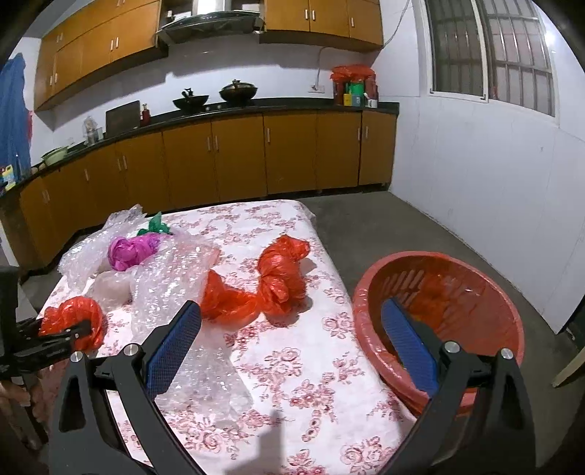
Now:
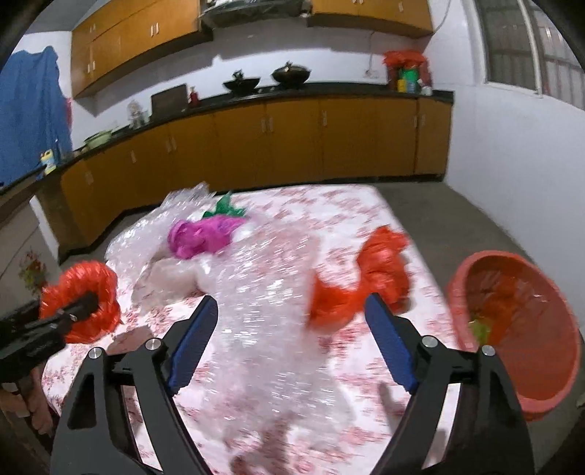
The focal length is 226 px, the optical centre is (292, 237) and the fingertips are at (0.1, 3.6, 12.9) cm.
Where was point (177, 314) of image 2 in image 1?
[117, 318]
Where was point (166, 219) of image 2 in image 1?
[106, 236]
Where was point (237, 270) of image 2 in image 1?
[149, 276]
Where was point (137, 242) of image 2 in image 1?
[83, 257]
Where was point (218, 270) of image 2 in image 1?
[137, 277]
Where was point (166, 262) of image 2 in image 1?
[106, 274]
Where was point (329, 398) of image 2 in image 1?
[231, 384]
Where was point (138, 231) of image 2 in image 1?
[83, 247]
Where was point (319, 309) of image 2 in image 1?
[221, 309]
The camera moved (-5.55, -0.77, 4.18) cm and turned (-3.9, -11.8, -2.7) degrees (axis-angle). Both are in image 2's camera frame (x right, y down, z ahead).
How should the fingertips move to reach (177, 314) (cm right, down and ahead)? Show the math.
Match in image 1: (117, 318)
Lens distortion: too large to triangulate
Estimated depth ≈ 23.2 cm
Right of the camera ≈ -13.6 cm
Down from the camera ≈ 9.1 cm
From the fingertips = (right, down, depth) - fingertips = (-13.6, 9.1, 23.2) - (0.1, 3.6, 12.9) = (-13.7, 5.5, 10.3) cm
Is that point where the fingertips would close? no
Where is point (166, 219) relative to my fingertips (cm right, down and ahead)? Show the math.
Match in image 1: (106, 236)
Lens distortion: too large to triangulate
Estimated depth ≈ 26.1 cm
Right of the camera ≈ -16.4 cm
Down from the camera ≈ -2.4 cm
From the fingertips = (right, down, depth) - fingertips = (-16.4, -2.4, 26.1) - (0.1, 3.6, 12.9) = (-16.5, -6.0, 13.2) cm
Is that point where the fingertips would close? no
